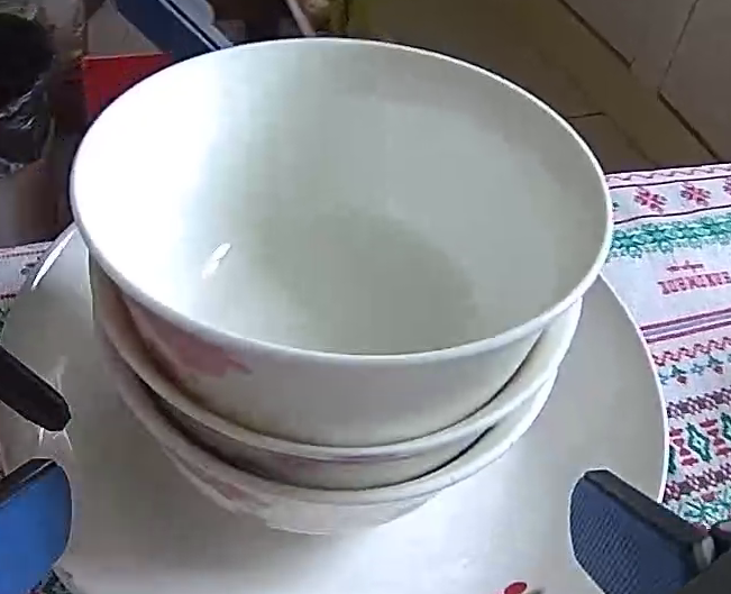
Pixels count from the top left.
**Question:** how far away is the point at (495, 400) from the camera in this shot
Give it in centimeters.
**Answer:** Approximately 15.9 centimeters.

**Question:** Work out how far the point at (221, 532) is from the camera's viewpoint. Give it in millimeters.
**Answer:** Looks like 209 millimeters.

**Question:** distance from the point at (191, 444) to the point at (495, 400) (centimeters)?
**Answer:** Close to 6.0 centimeters.

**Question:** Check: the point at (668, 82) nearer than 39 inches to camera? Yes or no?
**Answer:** no

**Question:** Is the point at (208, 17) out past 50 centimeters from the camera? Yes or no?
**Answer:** no

